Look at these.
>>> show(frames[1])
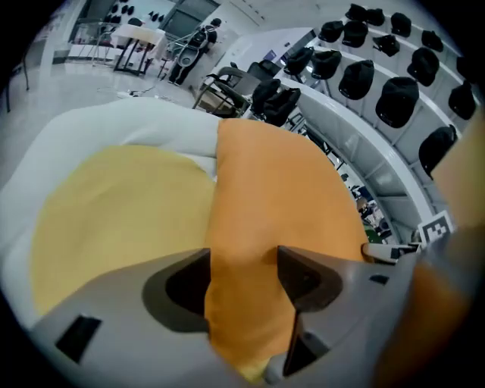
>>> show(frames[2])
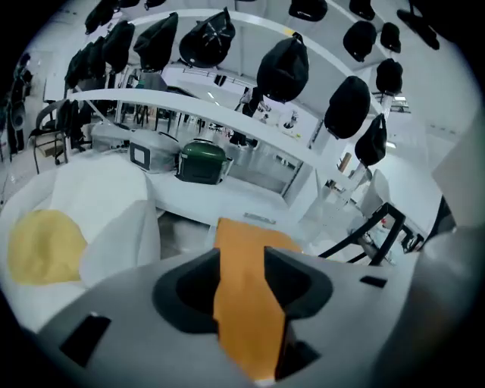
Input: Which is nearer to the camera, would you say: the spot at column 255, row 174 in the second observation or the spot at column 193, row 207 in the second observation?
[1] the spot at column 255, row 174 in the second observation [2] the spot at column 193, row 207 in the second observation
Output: [2]
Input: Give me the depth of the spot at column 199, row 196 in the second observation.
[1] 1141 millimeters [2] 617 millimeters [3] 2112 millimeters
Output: [2]
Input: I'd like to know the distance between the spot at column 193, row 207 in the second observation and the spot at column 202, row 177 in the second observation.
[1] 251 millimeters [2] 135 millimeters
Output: [1]
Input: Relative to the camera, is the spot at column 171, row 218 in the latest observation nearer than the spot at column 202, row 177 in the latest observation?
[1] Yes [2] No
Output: [1]
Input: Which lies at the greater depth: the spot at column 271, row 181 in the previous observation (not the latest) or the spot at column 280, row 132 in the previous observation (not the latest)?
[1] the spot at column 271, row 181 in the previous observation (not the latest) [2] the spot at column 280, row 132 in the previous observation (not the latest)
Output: [2]
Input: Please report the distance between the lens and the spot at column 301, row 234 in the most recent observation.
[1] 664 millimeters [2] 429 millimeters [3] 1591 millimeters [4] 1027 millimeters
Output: [1]
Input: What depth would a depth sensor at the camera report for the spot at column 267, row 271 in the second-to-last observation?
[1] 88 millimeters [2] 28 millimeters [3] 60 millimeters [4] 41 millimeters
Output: [1]
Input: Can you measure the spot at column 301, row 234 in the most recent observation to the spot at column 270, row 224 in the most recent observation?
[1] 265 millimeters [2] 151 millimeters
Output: [1]
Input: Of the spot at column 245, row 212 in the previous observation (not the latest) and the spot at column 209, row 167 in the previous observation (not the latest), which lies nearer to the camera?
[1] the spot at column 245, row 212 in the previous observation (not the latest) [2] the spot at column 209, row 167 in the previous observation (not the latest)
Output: [1]
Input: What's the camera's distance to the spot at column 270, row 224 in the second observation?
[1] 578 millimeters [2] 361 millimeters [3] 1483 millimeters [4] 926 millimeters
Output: [1]
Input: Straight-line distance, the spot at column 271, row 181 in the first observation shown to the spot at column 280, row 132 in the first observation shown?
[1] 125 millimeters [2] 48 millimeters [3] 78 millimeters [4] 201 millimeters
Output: [1]
